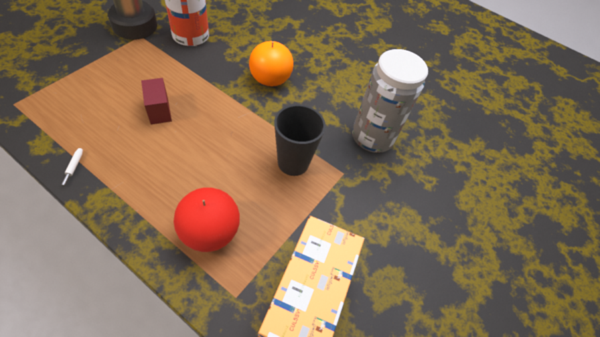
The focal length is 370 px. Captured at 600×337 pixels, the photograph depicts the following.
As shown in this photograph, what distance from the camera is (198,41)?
2.198ft

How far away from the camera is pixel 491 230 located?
1.738 feet

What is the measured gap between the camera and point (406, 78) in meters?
0.465

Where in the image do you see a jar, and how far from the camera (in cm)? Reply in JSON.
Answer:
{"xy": [389, 99], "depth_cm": 48.8}

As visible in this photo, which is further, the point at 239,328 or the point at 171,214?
the point at 171,214

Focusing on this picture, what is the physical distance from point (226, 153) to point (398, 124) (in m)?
0.255

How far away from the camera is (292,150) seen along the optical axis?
0.481m

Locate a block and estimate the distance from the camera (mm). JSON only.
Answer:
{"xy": [156, 101], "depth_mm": 540}

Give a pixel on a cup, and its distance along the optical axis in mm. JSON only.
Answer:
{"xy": [297, 130], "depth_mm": 533}

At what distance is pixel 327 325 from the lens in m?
0.356

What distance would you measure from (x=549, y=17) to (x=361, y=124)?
2.222 meters

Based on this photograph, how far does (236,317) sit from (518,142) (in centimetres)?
54.0

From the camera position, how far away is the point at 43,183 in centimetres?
49.3

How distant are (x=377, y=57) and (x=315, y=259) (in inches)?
18.69

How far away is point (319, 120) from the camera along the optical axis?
1.631 ft

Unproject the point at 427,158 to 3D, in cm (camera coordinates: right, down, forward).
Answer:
(20.4, -1.5, 59.1)

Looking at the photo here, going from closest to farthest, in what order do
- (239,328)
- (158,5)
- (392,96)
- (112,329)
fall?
(239,328) → (392,96) → (158,5) → (112,329)

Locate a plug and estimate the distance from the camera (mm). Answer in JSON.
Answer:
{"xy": [72, 165], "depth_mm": 503}

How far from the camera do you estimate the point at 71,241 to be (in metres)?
1.099

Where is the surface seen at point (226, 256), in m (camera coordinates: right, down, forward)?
(-0.092, 0.110, 0.465)
